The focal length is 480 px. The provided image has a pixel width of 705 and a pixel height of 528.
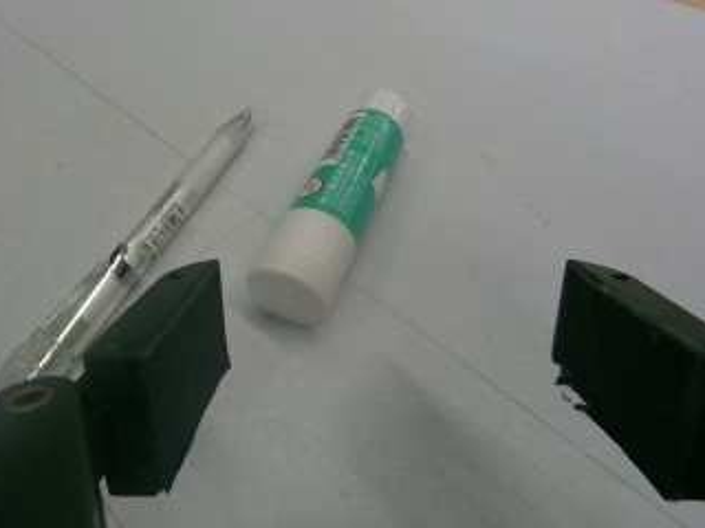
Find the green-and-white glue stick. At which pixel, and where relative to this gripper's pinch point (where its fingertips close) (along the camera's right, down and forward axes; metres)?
[338,203], offset (-0.012, -0.025, 0.037)

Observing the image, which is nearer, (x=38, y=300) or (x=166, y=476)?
(x=166, y=476)

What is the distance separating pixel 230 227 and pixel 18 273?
0.07 metres

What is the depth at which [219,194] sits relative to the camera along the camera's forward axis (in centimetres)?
18.4

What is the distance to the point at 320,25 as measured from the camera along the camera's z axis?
26.6 centimetres

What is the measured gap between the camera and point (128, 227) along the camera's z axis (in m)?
0.17

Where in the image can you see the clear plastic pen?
[146,245]

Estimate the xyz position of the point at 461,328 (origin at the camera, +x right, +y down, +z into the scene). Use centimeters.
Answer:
(3.5, 2.1, 15.3)

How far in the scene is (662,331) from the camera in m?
0.07

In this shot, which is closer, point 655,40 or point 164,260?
point 164,260

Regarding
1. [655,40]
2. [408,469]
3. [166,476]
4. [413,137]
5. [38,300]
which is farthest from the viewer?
[655,40]

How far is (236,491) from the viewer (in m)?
0.12

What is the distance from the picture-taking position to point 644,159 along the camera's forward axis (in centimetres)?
20.8

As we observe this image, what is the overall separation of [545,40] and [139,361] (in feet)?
0.91

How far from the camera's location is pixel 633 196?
19.3 cm

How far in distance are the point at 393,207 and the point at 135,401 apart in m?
0.13

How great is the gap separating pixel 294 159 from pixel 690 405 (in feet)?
0.53

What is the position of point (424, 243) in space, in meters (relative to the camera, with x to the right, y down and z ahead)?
(0.026, -0.008, 0.174)

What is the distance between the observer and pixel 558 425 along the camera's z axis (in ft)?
0.45
